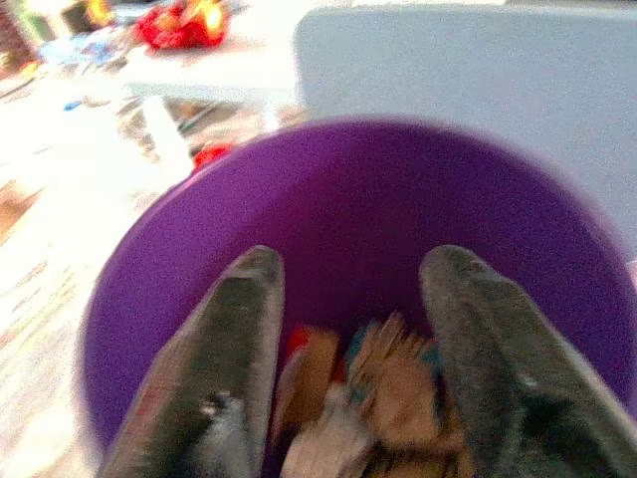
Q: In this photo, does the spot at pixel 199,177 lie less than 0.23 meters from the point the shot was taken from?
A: no
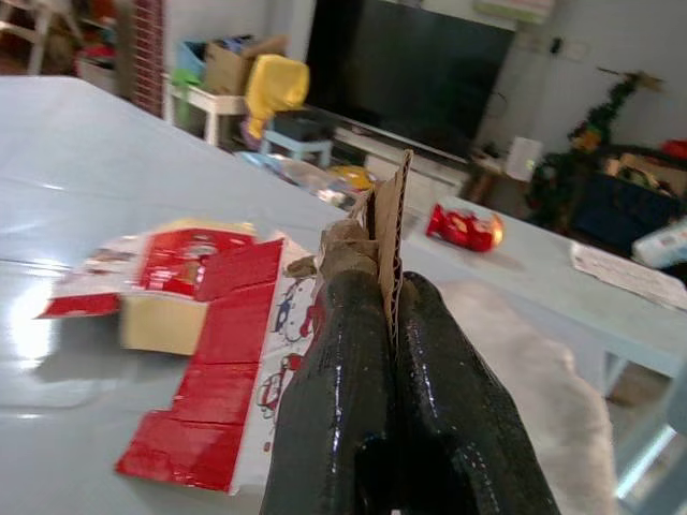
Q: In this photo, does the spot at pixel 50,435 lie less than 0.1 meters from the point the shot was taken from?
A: no
